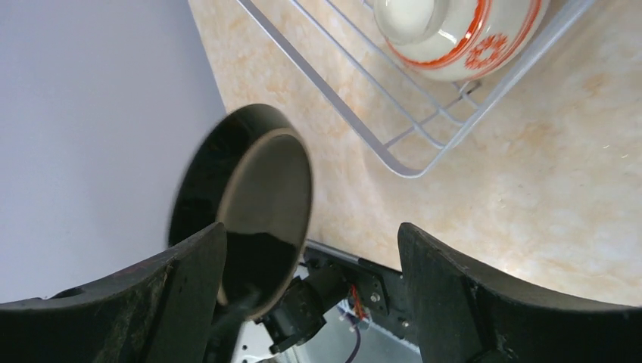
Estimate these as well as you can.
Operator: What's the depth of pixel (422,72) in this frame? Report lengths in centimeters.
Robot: about 22.8 centimeters
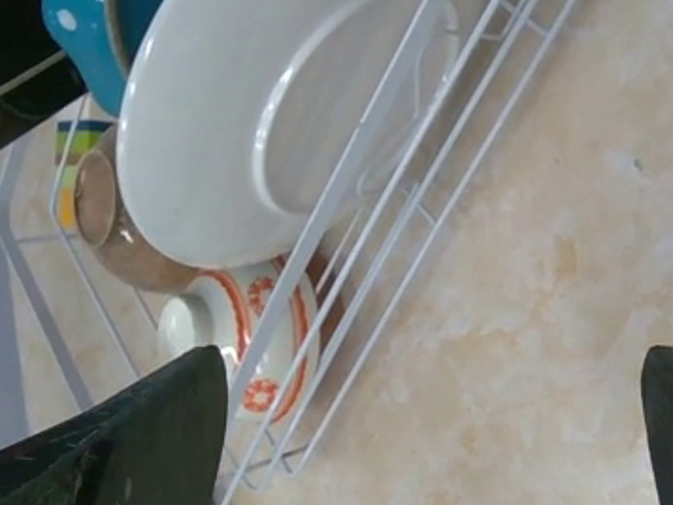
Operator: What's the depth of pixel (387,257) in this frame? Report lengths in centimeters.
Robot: about 47.3 centimeters
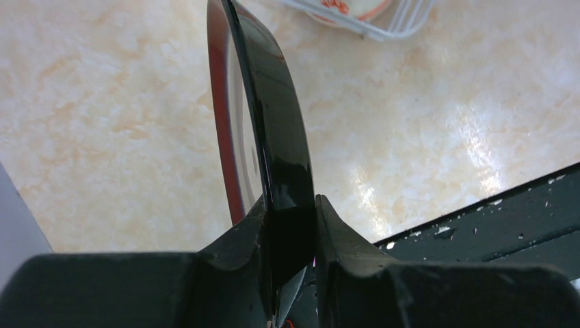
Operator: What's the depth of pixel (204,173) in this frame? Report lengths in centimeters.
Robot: about 37.4 centimeters
